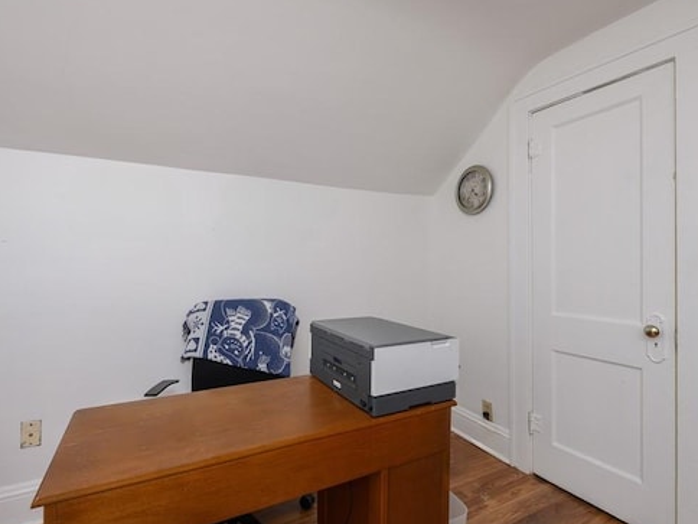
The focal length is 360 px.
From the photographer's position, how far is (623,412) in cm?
175

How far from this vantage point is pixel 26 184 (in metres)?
1.67

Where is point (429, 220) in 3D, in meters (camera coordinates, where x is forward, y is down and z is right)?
(2.91, -0.33, 0.64)

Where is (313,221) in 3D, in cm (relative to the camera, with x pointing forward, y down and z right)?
(242, -27, -24)

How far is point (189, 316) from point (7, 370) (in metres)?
0.82

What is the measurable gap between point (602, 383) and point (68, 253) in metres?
2.72

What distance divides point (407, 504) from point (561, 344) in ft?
4.28

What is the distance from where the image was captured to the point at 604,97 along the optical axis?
1.82 metres

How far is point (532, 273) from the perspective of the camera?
2122mm

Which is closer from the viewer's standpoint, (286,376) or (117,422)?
(117,422)

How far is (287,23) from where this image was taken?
61.4 inches

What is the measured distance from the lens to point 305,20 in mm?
1568

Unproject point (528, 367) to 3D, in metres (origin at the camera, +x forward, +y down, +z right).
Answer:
(2.13, 0.62, 1.05)

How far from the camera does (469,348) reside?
255cm

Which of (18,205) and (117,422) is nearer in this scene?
(117,422)

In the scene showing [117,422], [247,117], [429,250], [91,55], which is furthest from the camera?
[429,250]

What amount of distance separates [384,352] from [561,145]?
163cm

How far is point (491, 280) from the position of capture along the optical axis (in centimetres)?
239

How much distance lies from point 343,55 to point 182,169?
1.05m

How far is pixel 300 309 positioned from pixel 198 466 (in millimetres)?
1505

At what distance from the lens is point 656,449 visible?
163 centimetres

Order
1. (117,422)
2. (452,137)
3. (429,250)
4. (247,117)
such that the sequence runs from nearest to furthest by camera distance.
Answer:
(117,422), (247,117), (452,137), (429,250)

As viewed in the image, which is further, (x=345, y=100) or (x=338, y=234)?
(x=338, y=234)
